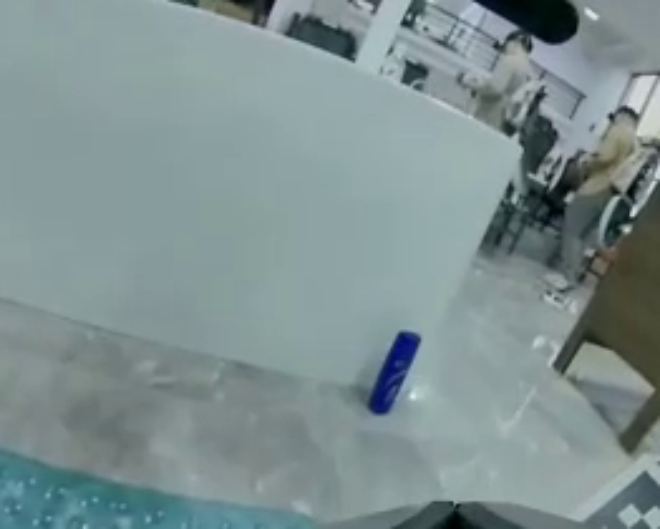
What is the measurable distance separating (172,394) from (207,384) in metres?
0.062

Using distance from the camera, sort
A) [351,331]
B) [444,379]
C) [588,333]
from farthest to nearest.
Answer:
[588,333] → [444,379] → [351,331]

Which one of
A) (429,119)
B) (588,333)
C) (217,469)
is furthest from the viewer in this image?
(588,333)

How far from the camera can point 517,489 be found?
556 millimetres

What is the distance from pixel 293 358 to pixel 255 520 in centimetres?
34.3

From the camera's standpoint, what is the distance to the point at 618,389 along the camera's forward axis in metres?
1.098

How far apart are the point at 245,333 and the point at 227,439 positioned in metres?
0.231

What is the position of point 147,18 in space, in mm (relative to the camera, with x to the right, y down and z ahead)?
(-288, -365, 538)

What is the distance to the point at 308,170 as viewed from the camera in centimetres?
62.2

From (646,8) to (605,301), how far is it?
3.797 meters

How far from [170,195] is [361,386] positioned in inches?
19.12

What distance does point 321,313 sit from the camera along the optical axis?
0.710m

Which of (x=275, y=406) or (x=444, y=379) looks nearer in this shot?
(x=275, y=406)

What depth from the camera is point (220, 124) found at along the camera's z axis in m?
0.598

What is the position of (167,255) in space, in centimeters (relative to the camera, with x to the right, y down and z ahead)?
(-28.2, -1.9, 67.8)

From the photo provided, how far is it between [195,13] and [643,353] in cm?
124.0

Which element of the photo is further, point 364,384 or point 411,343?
point 364,384

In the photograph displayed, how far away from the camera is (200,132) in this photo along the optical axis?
1.974 ft

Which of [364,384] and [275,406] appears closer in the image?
[275,406]

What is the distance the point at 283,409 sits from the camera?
24.28 inches

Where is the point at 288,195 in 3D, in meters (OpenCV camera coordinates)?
(-0.068, -0.112, 0.637)

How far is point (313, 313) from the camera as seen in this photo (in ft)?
2.333

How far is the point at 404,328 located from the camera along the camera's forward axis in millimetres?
707
